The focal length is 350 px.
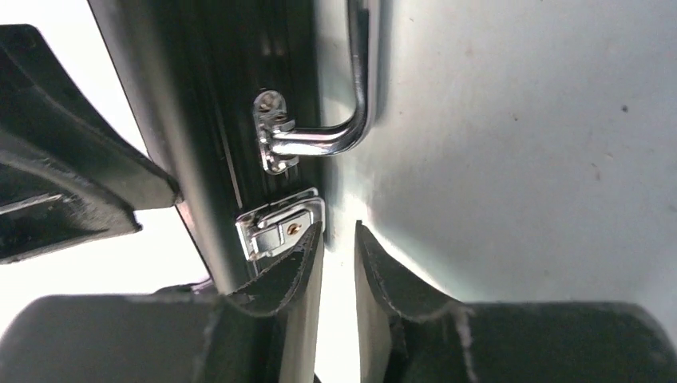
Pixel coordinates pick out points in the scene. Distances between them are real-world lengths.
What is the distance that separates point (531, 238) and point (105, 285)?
83.3 cm

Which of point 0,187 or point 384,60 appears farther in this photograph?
point 0,187

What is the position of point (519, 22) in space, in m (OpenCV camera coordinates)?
(0.038, -0.036, 0.072)

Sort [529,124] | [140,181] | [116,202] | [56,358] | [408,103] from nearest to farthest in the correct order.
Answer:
1. [56,358]
2. [529,124]
3. [408,103]
4. [116,202]
5. [140,181]

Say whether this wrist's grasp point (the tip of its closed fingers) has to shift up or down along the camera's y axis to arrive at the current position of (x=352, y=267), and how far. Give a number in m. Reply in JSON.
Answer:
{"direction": "down", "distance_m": 0.025}

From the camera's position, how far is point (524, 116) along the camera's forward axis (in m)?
0.079

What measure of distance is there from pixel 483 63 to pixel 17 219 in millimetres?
205

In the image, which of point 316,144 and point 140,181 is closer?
point 316,144

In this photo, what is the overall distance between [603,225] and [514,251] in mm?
25

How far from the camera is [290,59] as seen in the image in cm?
12.8

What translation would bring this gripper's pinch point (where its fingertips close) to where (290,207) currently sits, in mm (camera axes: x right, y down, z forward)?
(-22, -9, 8)

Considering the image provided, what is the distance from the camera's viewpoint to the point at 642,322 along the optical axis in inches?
1.30

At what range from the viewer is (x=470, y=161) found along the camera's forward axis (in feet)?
0.316

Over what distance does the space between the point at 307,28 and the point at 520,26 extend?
79 mm

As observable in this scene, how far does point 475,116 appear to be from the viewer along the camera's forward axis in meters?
0.090

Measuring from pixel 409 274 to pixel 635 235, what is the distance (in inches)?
1.90

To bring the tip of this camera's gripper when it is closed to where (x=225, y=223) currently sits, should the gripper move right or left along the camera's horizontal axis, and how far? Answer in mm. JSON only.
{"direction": "left", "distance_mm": 48}

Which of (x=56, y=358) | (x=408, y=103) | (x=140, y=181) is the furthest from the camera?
(x=140, y=181)

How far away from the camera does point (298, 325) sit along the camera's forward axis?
6.6 centimetres

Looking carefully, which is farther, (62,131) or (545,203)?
(62,131)

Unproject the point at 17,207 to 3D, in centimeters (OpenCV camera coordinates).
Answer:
(-14.3, 0.7, 15.0)

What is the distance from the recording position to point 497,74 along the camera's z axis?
81 mm

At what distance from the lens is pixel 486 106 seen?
86 mm

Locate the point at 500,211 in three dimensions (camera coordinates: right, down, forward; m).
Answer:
(0.044, 0.005, 0.094)

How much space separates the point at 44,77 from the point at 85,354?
0.196 metres

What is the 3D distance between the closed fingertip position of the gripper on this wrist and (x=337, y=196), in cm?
2.8

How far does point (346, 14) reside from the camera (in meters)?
0.107
